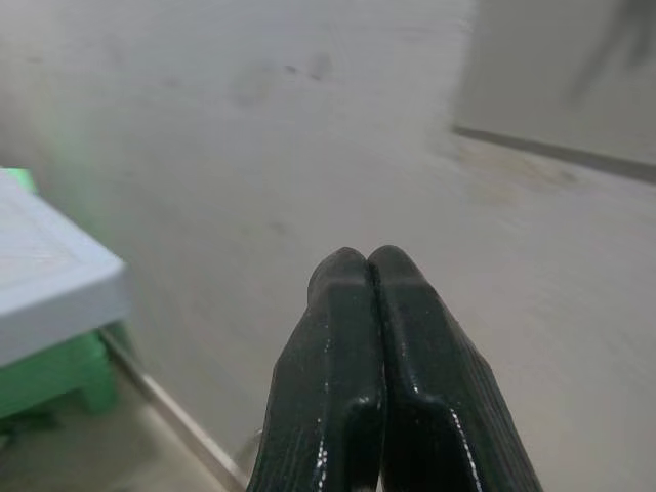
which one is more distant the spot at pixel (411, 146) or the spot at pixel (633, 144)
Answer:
The spot at pixel (411, 146).
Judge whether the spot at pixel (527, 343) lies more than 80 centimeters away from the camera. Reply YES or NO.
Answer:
NO.
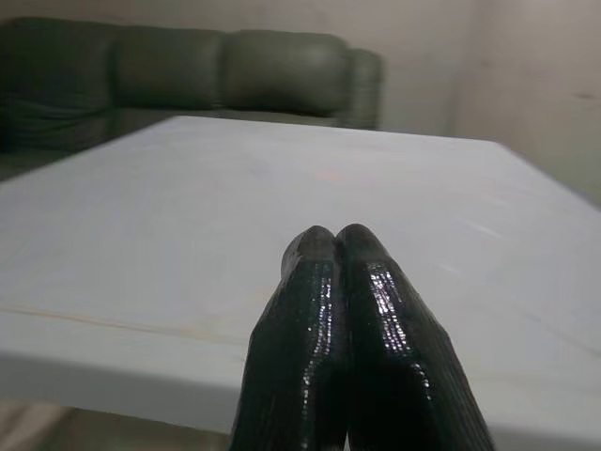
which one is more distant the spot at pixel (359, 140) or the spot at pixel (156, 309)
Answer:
The spot at pixel (359, 140).
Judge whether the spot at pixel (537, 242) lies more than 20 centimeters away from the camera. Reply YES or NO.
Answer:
YES.
